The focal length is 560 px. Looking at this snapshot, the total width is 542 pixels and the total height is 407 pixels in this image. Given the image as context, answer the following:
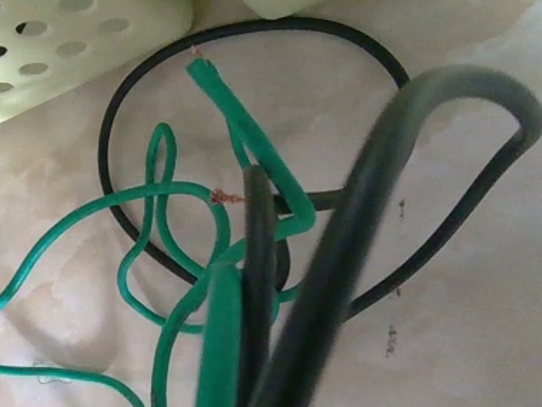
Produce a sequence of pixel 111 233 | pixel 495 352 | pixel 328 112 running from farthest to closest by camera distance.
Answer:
pixel 111 233
pixel 328 112
pixel 495 352

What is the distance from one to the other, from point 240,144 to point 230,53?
1.06 inches

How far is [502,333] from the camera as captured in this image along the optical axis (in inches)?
5.16

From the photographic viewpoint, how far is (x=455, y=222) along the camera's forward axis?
0.448ft

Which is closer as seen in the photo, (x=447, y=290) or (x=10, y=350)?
(x=447, y=290)

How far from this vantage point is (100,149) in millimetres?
173

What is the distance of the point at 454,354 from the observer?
0.134 meters

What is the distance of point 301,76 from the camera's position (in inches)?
6.14

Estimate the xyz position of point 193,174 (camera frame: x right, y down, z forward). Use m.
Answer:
(-0.023, -0.008, 0.165)

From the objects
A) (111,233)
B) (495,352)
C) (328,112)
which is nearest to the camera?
(495,352)

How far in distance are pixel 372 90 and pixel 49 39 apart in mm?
83

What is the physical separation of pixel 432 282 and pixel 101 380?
4.01 inches

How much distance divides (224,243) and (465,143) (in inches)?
2.52

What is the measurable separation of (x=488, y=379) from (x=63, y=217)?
129 millimetres

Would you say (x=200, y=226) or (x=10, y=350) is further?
(x=10, y=350)

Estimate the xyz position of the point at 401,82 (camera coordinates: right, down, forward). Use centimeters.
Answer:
(3.1, -2.9, 14.5)

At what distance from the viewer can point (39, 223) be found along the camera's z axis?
0.184 meters

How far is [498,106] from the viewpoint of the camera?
5.42 inches

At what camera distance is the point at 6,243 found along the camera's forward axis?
0.189 meters

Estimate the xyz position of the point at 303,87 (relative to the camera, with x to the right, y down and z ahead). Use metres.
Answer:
(0.008, -0.030, 0.156)

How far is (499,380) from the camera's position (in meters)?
0.130

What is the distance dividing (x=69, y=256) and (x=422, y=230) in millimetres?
110

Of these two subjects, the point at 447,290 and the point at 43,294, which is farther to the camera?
the point at 43,294
